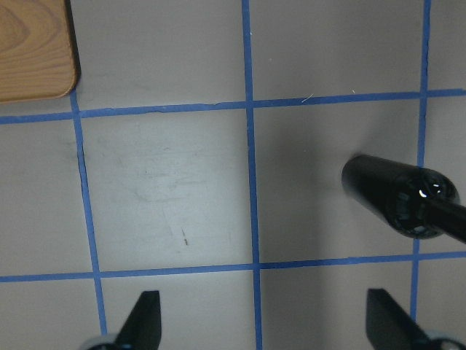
In the wrist-mounted camera's picture, how far above or below the tool's aim does the bottle near (416, 200) appear?
1.8cm up.

Sideways, where's the bottle near (416, 200) compared to the fingertips?
16.0cm to the right.

Suppose you drive the end effector forward by 20cm. Would you still come up short of the bottle near (416, 200)? Answer yes or no.
No.

